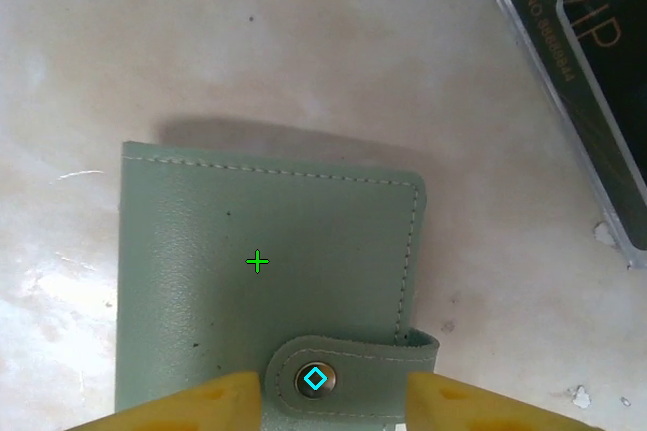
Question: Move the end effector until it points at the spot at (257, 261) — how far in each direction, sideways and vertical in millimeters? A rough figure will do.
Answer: Left: 17 mm, then up: 25 mm

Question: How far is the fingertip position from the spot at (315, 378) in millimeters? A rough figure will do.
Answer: 7 mm

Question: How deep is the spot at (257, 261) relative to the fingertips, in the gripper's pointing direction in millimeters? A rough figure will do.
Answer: 15 mm

